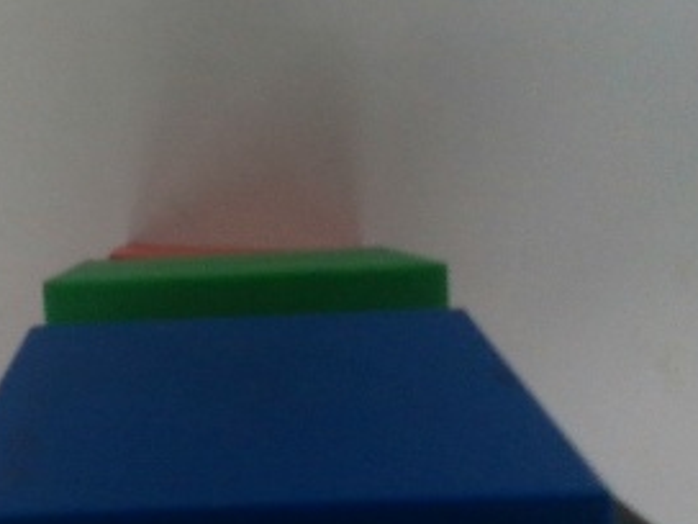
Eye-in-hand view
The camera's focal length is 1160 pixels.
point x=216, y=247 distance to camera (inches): 9.3
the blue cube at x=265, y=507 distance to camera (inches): 3.8
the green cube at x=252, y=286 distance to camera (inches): 7.2
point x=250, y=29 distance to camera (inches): 9.3
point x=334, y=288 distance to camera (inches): 7.5
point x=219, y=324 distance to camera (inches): 5.7
